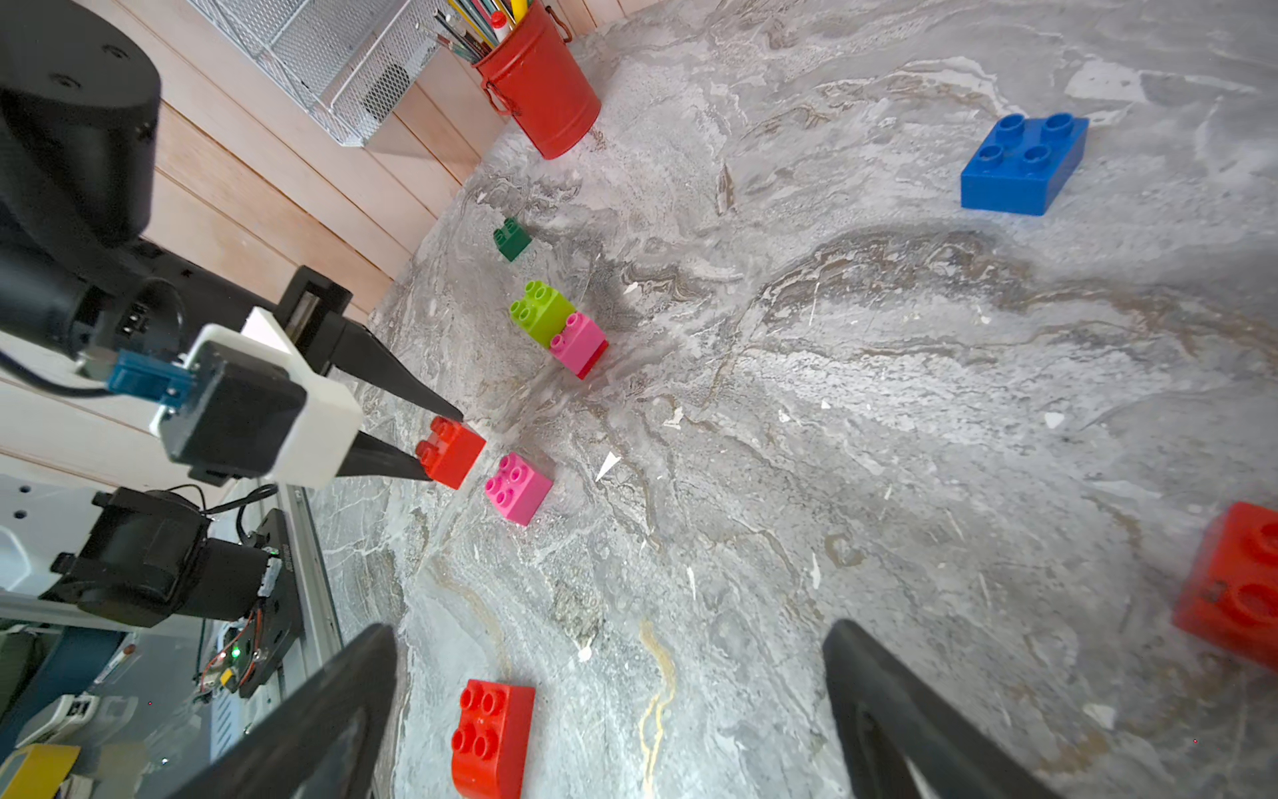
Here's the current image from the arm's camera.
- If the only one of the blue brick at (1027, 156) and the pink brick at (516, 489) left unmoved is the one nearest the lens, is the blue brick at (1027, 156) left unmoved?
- Yes
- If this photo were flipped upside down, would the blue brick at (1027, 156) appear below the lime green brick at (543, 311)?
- Yes
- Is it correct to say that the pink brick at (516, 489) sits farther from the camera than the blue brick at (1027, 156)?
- Yes
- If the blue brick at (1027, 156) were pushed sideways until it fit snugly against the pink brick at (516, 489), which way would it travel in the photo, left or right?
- Left
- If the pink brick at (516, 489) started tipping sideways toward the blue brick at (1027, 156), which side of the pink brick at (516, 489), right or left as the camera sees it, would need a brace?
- Right
